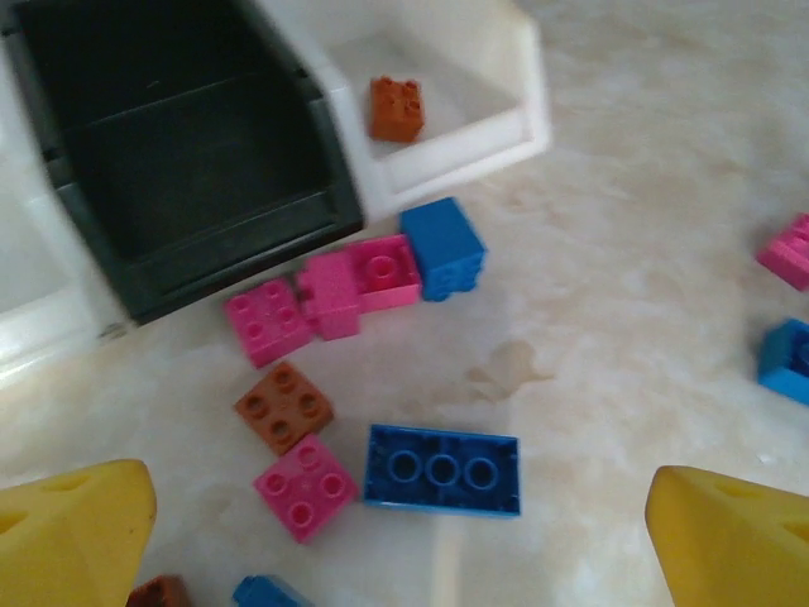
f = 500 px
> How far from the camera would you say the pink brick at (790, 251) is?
Depth: 10.7 in.
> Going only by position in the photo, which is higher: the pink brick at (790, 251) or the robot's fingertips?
In the photo, the pink brick at (790, 251) appears higher than the robot's fingertips.
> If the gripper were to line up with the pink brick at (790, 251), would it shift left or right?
Should be right.
